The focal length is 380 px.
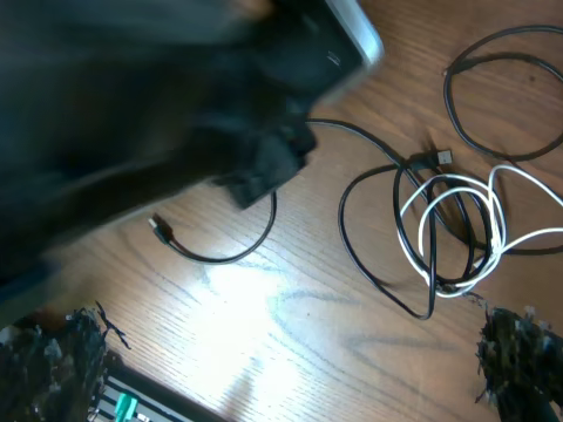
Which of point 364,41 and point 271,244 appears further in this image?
point 271,244

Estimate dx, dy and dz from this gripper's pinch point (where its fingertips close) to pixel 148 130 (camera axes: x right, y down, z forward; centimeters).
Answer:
(-4.5, -6.2, 3.3)

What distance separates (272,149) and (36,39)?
13.4cm

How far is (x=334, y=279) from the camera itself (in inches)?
16.34

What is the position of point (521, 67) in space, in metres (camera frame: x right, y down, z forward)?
(0.233, -0.139, 0.364)

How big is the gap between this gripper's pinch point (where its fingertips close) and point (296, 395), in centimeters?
38.4

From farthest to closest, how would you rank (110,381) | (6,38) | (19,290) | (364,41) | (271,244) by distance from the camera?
1. (110,381)
2. (271,244)
3. (364,41)
4. (19,290)
5. (6,38)

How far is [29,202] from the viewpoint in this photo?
116 millimetres

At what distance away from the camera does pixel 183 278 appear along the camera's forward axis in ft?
1.469

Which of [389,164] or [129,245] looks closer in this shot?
[389,164]

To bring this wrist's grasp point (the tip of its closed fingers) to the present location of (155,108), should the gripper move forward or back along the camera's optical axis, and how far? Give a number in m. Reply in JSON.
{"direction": "forward", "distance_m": 0.026}

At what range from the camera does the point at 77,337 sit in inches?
3.30

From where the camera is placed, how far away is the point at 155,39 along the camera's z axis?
99 mm

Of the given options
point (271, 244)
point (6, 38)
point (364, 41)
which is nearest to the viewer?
point (6, 38)

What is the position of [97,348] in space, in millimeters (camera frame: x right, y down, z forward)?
(-45, 34, 94)

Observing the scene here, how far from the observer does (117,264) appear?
0.462 m

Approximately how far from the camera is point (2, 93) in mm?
89

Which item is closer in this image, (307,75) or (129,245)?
(307,75)

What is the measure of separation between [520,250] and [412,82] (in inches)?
7.89

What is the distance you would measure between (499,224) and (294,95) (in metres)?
0.299

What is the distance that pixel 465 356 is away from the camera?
1.302 feet

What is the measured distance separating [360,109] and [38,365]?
37.3 centimetres

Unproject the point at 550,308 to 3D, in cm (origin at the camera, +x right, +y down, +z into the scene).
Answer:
(27.0, 9.8, 37.7)

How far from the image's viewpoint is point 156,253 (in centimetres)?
45.1

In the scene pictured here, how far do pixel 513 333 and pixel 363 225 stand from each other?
1.063 ft

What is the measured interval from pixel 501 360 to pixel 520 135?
13.95 inches

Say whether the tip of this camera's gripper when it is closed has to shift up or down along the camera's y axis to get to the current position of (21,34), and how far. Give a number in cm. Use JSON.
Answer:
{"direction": "up", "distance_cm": 7.2}
